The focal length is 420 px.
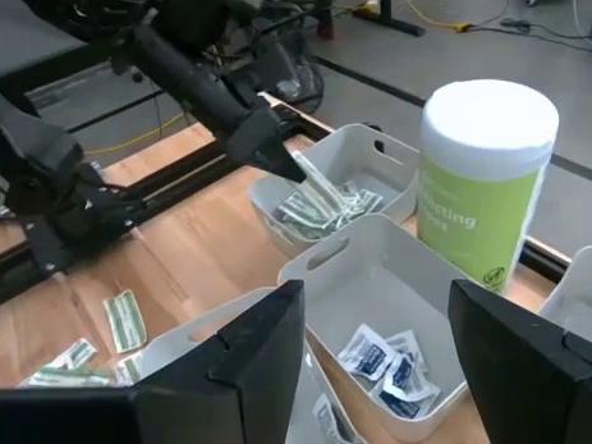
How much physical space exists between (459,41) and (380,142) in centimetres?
263.5

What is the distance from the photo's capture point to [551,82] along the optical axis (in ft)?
7.181

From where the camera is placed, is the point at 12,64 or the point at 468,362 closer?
the point at 468,362

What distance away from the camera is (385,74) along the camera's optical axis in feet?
8.363

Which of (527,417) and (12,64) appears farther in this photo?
(12,64)

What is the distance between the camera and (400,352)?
1.291 feet

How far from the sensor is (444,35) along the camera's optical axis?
2.809 meters

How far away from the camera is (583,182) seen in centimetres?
162.0

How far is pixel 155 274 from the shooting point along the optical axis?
551mm

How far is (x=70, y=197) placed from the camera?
1.840ft

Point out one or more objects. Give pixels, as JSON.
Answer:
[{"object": "strip", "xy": [310, 187]}]

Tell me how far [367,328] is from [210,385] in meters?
0.376

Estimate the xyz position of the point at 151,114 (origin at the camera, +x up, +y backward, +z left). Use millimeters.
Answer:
(665, -2671, 882)

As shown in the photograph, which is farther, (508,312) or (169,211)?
(169,211)

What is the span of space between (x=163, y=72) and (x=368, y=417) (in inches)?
14.03

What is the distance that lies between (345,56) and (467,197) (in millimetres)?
2731

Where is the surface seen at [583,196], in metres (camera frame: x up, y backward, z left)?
(0.106, -1.564, -1.180)

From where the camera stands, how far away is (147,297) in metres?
0.526
